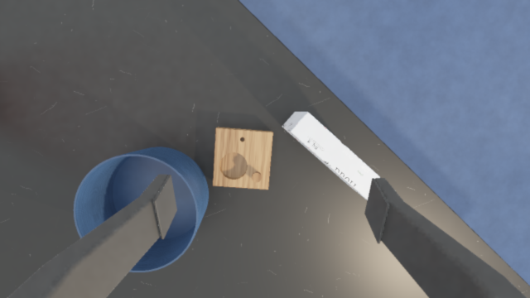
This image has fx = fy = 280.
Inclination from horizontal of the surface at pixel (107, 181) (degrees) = 88
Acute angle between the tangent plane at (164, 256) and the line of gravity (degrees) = 1
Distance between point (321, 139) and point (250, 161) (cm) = 12.6
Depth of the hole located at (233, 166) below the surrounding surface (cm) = 1.2
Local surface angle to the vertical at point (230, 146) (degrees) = 90
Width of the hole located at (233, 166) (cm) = 4.0
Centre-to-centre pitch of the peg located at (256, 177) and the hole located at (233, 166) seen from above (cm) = 3.6
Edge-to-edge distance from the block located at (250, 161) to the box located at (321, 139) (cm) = 1.6
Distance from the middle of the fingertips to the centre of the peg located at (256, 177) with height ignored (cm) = 5.2
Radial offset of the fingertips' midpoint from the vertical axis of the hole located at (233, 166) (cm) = 5.5
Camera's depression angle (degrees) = 82
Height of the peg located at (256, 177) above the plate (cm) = 1.0
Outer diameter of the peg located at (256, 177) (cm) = 1.4
